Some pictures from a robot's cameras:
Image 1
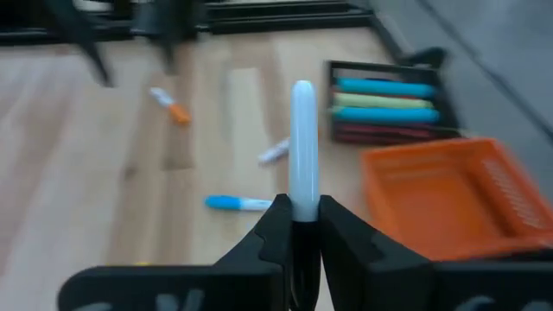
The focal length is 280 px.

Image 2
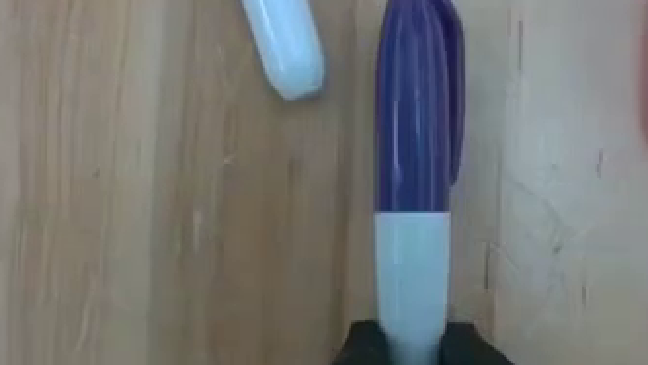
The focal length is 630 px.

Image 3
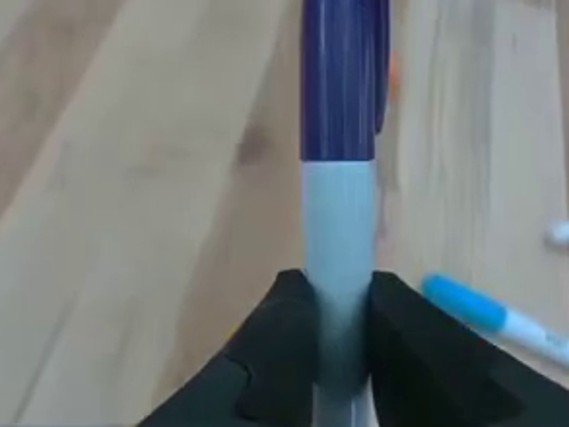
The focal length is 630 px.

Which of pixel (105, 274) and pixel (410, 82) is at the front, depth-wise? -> pixel (105, 274)
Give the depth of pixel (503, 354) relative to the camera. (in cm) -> 7.5 cm
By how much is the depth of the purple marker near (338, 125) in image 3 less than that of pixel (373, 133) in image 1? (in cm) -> 23.6 cm
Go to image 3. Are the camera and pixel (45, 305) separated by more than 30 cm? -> nope
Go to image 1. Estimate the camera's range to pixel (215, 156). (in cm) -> 34.2 cm
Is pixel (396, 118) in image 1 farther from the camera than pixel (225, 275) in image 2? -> yep
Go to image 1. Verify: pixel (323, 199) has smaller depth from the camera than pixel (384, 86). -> yep
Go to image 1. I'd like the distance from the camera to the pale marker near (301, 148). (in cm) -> 10.2 cm
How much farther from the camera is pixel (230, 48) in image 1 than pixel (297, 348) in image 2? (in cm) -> 37.7 cm
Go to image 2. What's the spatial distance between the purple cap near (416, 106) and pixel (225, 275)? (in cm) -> 4.0 cm
